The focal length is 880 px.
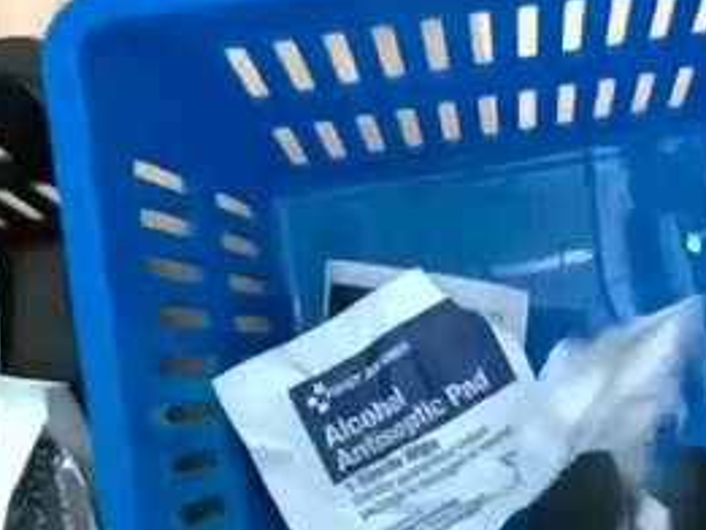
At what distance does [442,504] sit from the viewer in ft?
0.47

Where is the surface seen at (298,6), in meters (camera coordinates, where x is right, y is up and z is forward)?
(-0.006, 0.034, 0.123)

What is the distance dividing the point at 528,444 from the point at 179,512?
0.189ft

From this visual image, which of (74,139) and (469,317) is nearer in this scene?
(74,139)

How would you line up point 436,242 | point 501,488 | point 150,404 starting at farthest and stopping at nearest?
point 436,242 > point 501,488 > point 150,404

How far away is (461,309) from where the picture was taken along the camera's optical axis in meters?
0.15

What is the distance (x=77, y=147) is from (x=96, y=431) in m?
0.04

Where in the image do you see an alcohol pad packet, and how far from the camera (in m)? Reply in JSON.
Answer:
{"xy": [393, 442], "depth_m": 0.145}

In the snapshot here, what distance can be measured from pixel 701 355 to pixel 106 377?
0.336ft

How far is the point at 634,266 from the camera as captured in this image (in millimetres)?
160

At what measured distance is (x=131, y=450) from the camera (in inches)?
4.53

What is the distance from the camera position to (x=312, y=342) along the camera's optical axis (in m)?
0.14

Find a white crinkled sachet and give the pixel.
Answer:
(647, 393)

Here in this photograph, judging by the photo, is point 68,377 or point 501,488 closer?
point 501,488

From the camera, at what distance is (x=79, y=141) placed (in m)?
0.12

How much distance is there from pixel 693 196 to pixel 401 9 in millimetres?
71

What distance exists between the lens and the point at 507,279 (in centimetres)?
16.3

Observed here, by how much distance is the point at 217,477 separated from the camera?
132 millimetres

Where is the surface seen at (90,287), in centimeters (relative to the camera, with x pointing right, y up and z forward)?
(-3.1, -0.3, 11.9)
